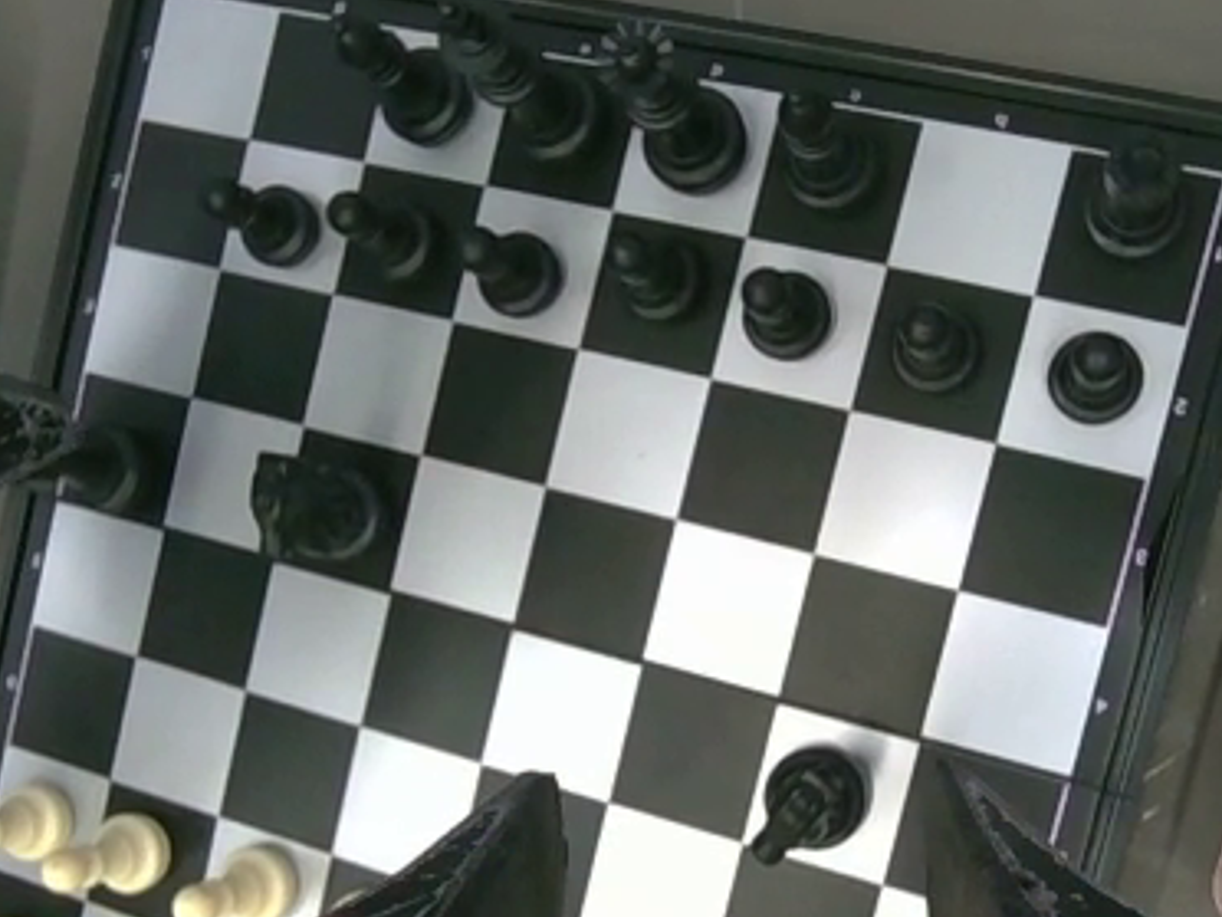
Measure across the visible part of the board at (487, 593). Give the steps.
True span: about 26.7 cm
Edges: (143, 501), (1124, 763)
Span in the image = sqrt((1124 - 143)^2 + (763 - 501)^2) = 1015 px
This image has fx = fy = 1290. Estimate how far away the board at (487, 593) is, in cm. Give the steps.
Depth = focal length * true span / span in the image = 1290 * 26.7 / 1015 = 33.9 cm
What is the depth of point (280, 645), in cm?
34.3
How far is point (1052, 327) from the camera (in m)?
0.299
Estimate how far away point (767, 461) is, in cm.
31.3
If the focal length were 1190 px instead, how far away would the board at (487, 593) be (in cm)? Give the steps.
Depth = focal length * true span / span in the image = 1190 * 26.7 / 1015 = 31.3 cm
